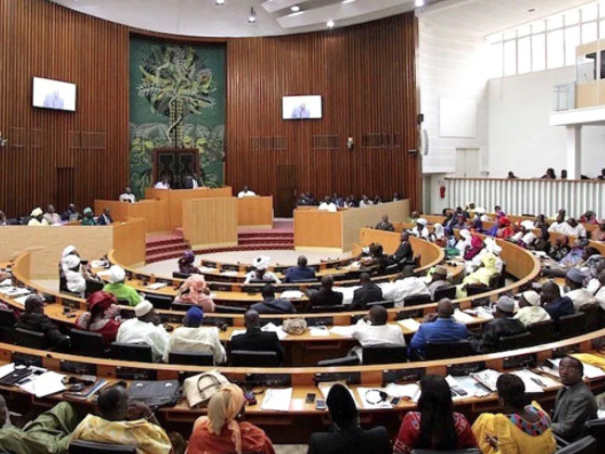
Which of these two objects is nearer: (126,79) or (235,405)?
(235,405)

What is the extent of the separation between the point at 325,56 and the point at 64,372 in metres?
16.6

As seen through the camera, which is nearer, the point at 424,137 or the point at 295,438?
the point at 295,438

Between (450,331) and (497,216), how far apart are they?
9.60 meters

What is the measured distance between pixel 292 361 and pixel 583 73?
43.8 feet

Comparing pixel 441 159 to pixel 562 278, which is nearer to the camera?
pixel 562 278

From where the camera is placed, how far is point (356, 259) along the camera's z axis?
1153 centimetres

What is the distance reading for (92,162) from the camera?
17599 mm

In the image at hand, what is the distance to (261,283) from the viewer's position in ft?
28.2

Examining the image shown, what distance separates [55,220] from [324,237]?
6.54 meters

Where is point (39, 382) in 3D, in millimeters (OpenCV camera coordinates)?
(-1953, 1154, 4505)

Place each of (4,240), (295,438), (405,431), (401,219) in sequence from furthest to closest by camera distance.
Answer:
1. (401,219)
2. (4,240)
3. (295,438)
4. (405,431)

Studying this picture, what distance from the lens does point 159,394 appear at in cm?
416

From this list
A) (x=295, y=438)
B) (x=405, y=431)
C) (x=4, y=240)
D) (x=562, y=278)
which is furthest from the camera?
(x=4, y=240)

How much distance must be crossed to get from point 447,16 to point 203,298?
1430cm

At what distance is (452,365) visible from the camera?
14.7ft

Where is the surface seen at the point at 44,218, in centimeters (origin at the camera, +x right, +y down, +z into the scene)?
(-598, -20, 1403)

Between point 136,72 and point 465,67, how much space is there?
10.7 meters

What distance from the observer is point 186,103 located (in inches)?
780

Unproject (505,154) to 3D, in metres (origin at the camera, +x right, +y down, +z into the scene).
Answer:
(6.95, -2.49, 20.42)

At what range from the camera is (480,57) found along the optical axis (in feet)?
67.1

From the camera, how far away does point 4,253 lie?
39.7 feet

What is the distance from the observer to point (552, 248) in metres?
11.9
